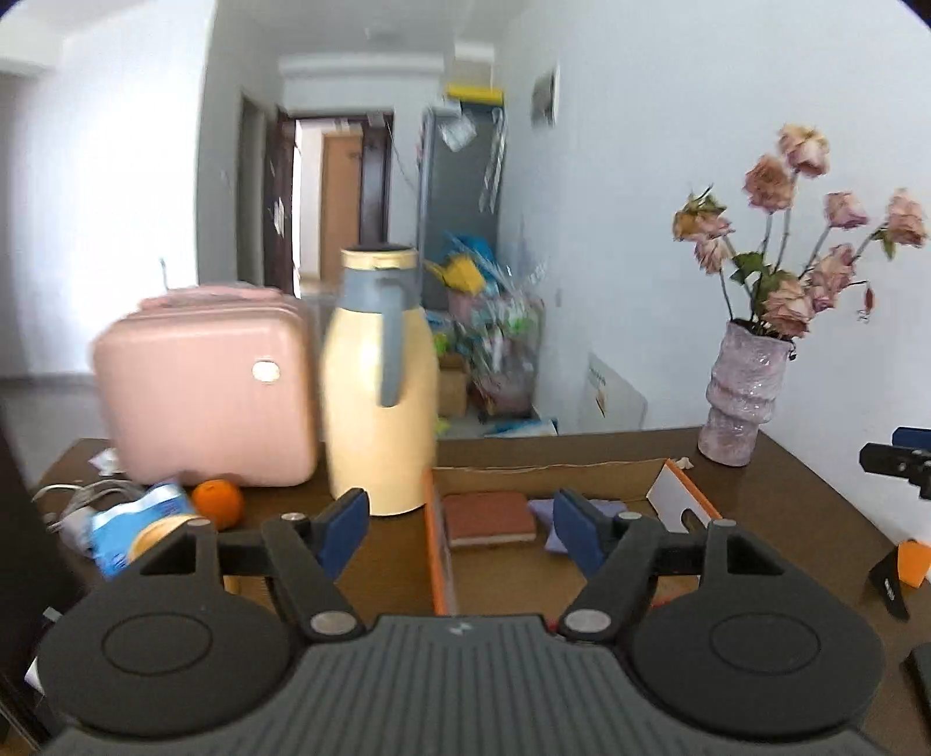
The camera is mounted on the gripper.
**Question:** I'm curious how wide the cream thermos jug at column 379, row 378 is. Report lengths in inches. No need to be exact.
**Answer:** around 5 inches

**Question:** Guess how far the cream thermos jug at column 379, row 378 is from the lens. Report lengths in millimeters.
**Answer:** around 423 millimeters

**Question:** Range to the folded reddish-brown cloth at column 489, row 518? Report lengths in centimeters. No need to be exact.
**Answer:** around 48 centimeters

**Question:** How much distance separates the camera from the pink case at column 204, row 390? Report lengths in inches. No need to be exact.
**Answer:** around 18 inches

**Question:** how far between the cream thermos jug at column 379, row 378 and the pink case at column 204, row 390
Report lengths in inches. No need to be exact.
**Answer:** around 9 inches

